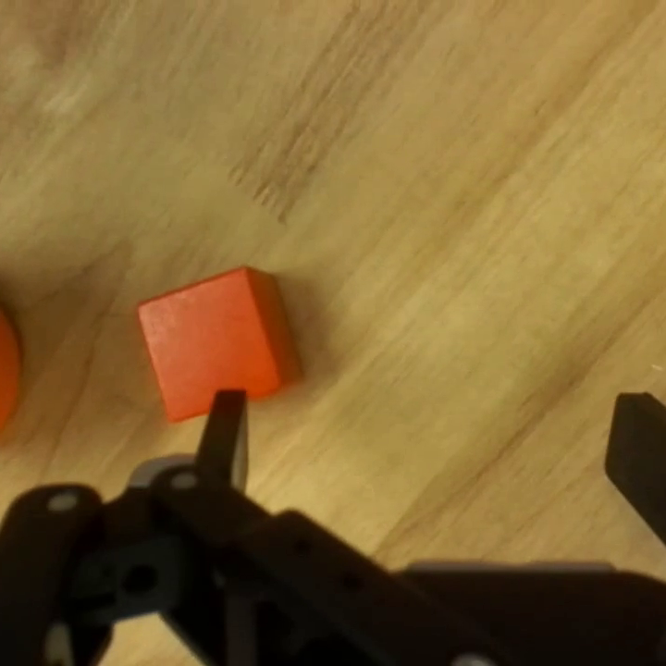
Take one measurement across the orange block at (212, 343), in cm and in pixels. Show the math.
True size ≈ 3.7 cm
Edges: (152, 362), (286, 322)
Apparent size = sqrt((286 - 152)^2 + (362 - 322)^2) = 140 px
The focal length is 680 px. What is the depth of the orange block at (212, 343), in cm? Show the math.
Distance = focal length * true size / apparent size = 680 * 3.7 / 140 = 18.0 cm
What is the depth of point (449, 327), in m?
0.187
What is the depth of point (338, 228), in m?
0.193
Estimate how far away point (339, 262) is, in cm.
19.3
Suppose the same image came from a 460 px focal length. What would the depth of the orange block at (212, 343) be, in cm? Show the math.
Distance = focal length * true size / apparent size = 460 * 3.7 / 140 = 12.2 cm
